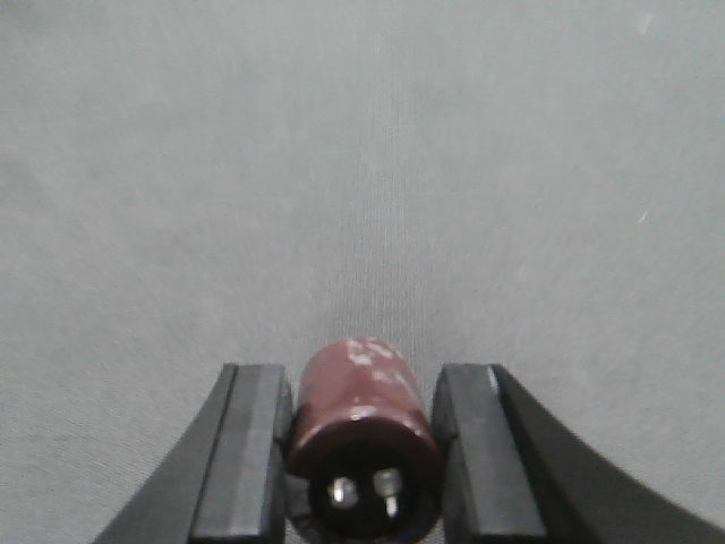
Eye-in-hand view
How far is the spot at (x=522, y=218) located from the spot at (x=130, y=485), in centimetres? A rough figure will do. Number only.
29

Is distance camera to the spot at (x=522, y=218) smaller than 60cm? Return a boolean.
True

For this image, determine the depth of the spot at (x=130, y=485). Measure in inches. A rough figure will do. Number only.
11

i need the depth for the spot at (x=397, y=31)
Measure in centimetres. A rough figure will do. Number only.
55

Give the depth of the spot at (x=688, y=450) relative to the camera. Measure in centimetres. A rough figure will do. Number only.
30

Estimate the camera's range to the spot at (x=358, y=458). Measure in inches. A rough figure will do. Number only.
4

